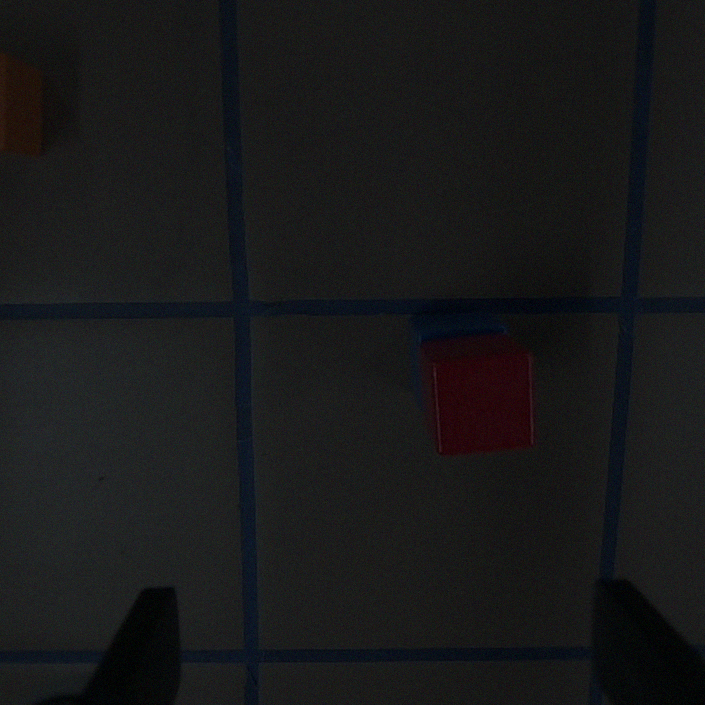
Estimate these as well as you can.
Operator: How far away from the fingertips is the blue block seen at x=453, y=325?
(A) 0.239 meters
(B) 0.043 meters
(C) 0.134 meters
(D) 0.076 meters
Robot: A
